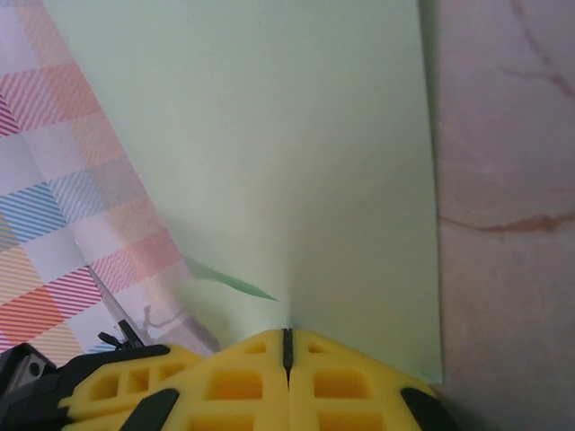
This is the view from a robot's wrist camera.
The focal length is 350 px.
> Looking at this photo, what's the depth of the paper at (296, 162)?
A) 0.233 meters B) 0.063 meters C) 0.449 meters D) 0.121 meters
B)
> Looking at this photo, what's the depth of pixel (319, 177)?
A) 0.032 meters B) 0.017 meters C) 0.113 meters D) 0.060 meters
D)
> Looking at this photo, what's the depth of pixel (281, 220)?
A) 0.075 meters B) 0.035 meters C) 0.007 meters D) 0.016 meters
A)
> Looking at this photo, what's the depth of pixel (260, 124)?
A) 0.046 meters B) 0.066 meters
B)
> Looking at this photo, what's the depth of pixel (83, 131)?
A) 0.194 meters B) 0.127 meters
A)
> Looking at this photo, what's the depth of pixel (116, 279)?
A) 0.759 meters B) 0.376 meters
B)
